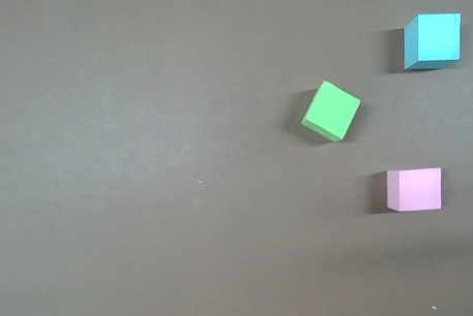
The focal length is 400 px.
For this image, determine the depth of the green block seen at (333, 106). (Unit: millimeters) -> around 559 millimeters
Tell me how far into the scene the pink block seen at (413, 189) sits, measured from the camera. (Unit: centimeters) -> around 57.7 centimeters
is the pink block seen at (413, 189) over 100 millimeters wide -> no
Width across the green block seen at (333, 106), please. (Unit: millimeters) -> around 61 millimeters
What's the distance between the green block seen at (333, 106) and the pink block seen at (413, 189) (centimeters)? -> around 16.6 centimeters
